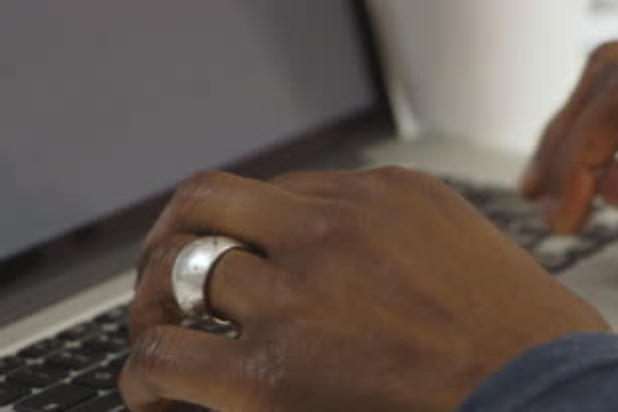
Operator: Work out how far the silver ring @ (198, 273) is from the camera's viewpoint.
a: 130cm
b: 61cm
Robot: b: 61cm
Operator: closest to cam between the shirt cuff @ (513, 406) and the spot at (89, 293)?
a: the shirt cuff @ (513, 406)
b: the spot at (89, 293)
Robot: a: the shirt cuff @ (513, 406)
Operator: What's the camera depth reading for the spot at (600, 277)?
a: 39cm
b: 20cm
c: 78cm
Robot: c: 78cm
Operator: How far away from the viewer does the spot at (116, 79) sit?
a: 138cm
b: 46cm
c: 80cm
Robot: c: 80cm
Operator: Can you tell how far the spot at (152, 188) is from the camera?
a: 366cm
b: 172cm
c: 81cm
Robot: c: 81cm
